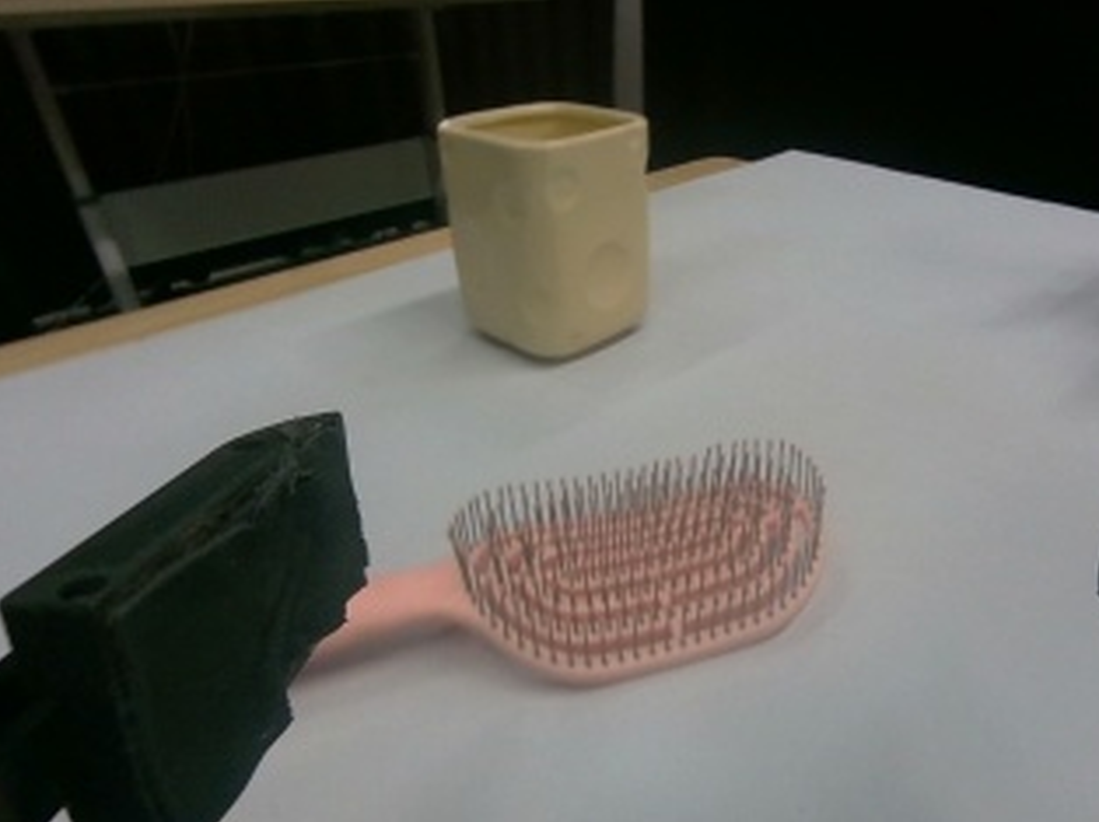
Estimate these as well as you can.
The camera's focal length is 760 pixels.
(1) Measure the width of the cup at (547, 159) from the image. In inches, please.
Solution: 3.8 inches
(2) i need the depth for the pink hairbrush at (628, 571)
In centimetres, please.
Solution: 24.8 centimetres
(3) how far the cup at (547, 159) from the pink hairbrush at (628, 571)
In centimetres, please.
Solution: 18.6 centimetres
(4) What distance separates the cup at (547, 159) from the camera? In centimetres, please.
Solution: 33.0 centimetres
